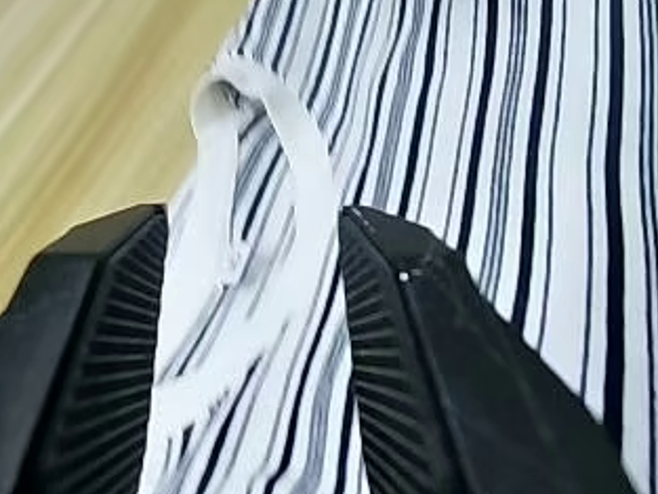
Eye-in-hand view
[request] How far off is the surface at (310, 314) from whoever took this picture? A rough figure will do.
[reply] It's roughly 20 cm from the lens.
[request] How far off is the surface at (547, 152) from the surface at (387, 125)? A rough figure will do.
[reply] Approximately 6 cm.
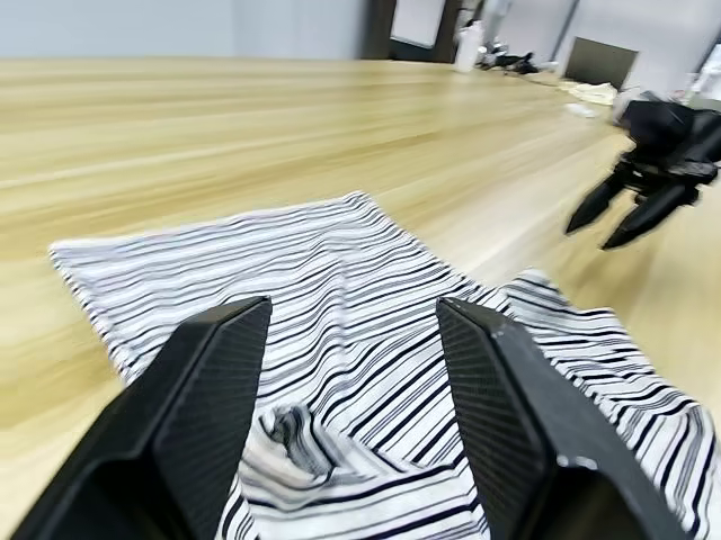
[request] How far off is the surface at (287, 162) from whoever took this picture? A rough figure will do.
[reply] It's roughly 46 cm from the lens.
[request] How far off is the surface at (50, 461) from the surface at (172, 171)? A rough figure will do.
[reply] Approximately 32 cm.
